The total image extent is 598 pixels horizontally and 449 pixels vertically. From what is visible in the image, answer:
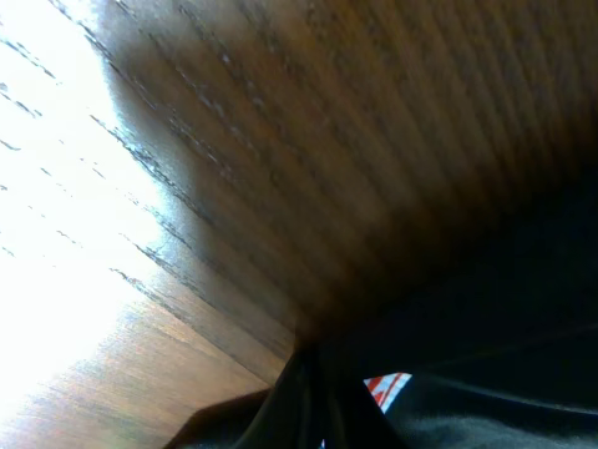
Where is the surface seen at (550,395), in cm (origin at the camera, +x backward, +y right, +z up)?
(-10.5, 6.8, -4.6)

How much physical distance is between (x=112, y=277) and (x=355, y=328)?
1.97 inches

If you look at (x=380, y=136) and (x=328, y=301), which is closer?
(x=380, y=136)

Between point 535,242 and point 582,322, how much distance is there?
2.6 cm

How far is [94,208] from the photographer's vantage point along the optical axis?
6.6 centimetres

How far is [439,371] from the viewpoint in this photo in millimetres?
98

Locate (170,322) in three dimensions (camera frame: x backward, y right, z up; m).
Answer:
(-0.084, -0.026, -0.020)

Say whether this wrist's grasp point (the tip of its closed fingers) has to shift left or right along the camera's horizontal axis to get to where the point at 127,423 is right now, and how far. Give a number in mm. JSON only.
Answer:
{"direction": "left", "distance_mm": 48}

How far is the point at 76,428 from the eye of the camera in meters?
0.107

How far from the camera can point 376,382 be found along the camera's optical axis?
0.098 meters

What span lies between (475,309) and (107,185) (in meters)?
0.076

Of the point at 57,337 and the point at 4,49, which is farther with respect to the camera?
the point at 57,337

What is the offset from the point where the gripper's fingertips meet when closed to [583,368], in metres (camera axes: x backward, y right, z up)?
(-0.005, 0.070, -0.003)

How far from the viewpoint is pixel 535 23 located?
0.054m

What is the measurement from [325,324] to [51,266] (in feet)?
0.175

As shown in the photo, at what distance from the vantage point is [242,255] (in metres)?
0.075

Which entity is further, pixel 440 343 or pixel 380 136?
pixel 440 343

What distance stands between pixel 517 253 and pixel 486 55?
0.139 feet

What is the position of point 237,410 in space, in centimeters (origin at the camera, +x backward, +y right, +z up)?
(-10.8, -1.6, -5.0)

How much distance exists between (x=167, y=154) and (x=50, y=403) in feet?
0.251

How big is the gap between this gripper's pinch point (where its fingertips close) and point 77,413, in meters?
0.061

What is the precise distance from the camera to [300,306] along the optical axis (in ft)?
0.276

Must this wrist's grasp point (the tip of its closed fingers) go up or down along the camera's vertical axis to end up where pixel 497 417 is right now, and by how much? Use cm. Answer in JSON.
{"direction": "down", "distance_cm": 2.3}

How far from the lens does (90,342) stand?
0.283 feet

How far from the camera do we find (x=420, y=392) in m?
0.104
